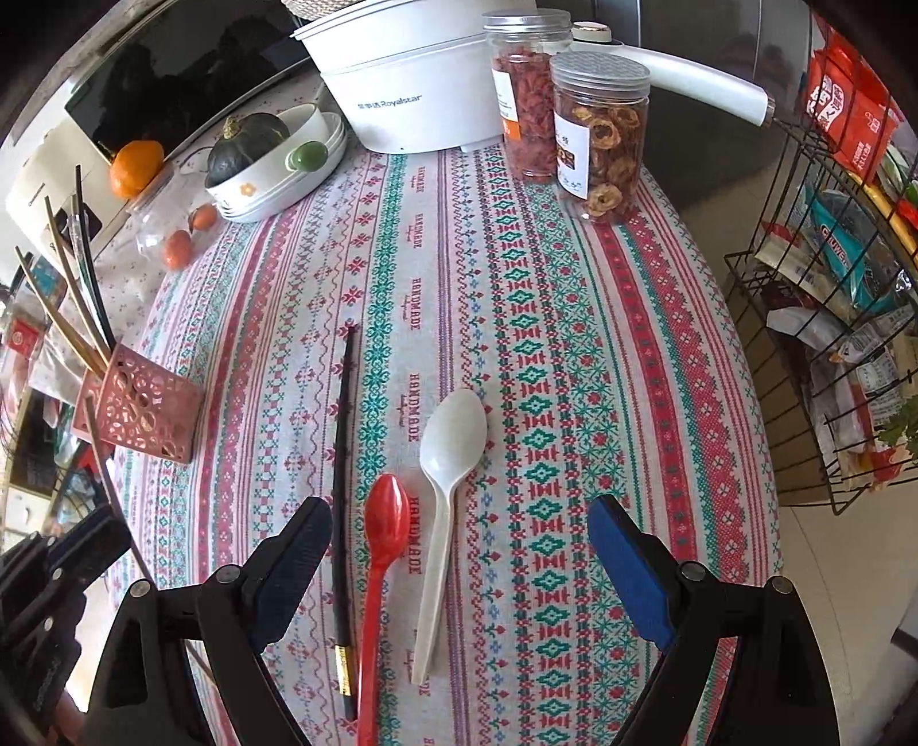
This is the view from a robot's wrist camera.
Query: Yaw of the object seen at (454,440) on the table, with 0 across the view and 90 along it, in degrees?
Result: 77°
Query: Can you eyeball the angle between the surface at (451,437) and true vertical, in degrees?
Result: 78°
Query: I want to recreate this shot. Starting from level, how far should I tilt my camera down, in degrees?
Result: 62°
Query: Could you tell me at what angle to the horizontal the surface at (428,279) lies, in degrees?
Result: 0°
